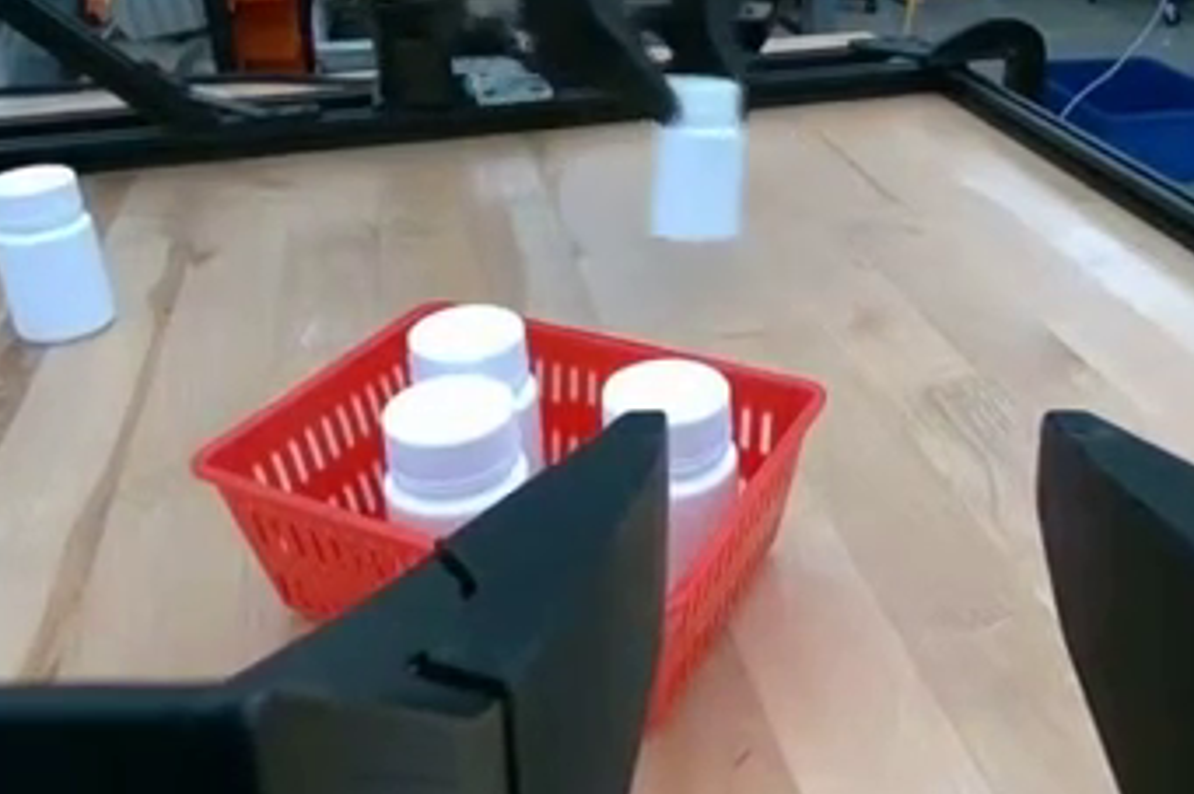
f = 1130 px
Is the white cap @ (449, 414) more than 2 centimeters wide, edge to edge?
yes
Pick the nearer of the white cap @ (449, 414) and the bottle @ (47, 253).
Comparing how far the white cap @ (449, 414) and the bottle @ (47, 253) are from the camera, the nearer is the white cap.
